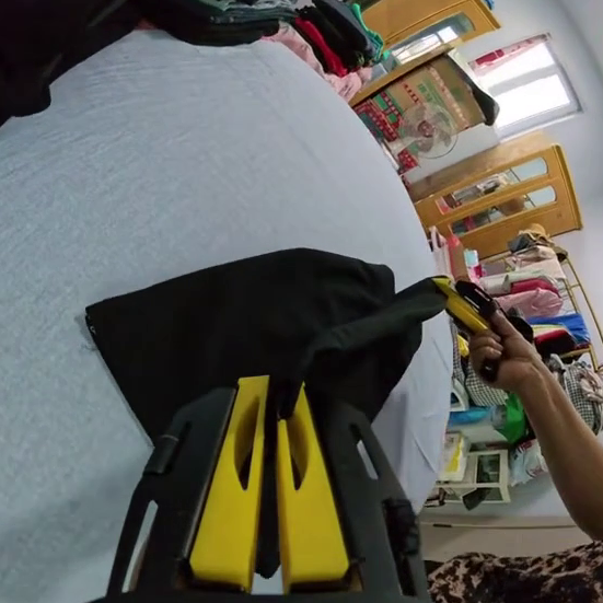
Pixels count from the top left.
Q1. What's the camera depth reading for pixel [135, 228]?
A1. around 27.2 cm

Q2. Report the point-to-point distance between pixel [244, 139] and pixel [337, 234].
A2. around 22.4 cm

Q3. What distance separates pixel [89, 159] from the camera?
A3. around 25.9 cm

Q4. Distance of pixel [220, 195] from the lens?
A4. around 37.7 cm

